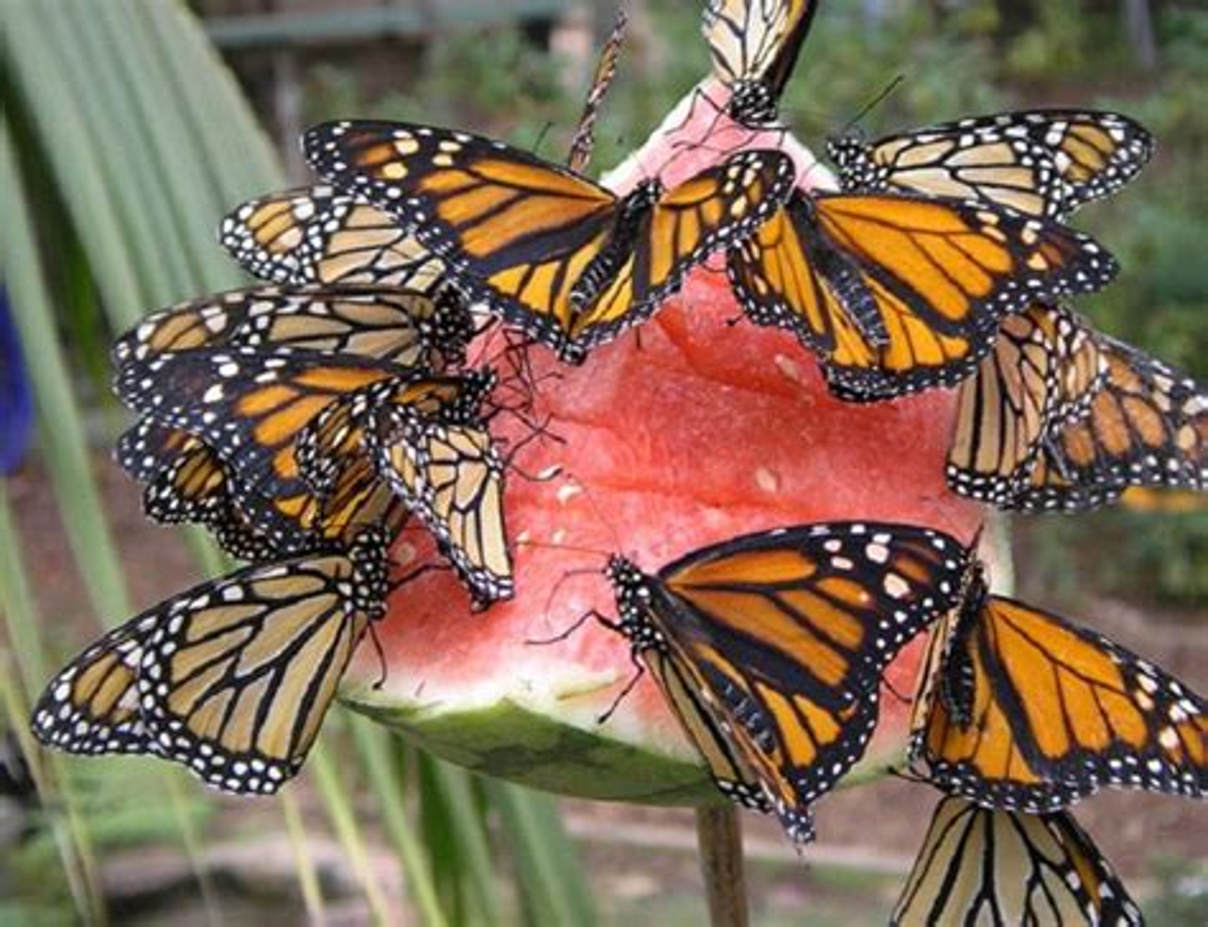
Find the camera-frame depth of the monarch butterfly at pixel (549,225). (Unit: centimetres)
58.5

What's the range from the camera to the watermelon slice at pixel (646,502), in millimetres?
639

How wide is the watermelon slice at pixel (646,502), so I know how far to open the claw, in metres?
0.137

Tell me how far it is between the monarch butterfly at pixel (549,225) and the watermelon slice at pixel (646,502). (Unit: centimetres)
7.8

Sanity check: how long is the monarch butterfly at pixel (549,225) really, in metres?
0.083

